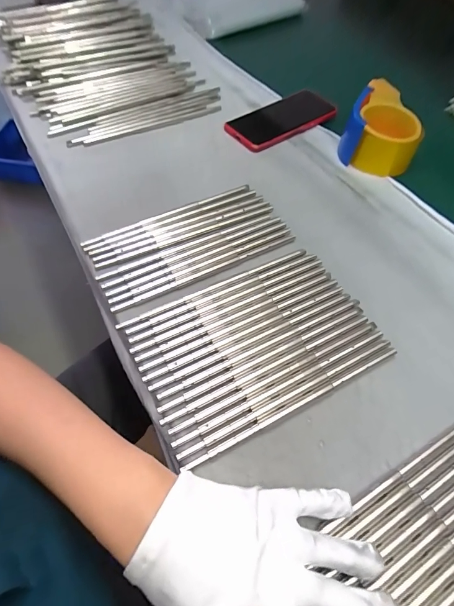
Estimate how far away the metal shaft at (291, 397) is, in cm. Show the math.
Opposite edges: (178, 463), (389, 343)
True span across the line of sight ≈ 20.4 cm
Span in pixels = √((389 - 178)² + (463 - 343)²) = 243 px
Focal length ≈ 370 px
Distance from the camera = focal length × true span / span in pixels = 370 × 20.4 / 243 = 31.1 cm
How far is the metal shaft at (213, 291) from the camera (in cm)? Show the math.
Opposite edges: (125, 332), (312, 260)
True span across the line of sight ≈ 20.5 cm
Span in pixels = √((312 - 125)² + (332 - 260)²) = 200 px
Distance from the camera = focal length × true span / span in pixels = 370 × 20.5 / 200 = 37.9 cm
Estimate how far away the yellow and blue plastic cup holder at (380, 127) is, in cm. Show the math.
Opposite edges: (388, 81), (346, 165)
True span across the line of sight ≈ 13.0 cm
Span in pixels = √((388 - 346)² + (165 - 81)²) = 94 px
Distance from the camera = focal length × true span / span in pixels = 370 × 13.0 / 94 = 51.2 cm
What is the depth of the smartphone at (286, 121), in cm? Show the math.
Opposite edges: (236, 139), (327, 101)
True span across the line of sight ≈ 14.9 cm
Span in pixels = √((327 - 236)² + (139 - 101)²) = 99 px
Distance from the camera = focal length × true span / span in pixels = 370 × 14.9 / 99 = 55.7 cm
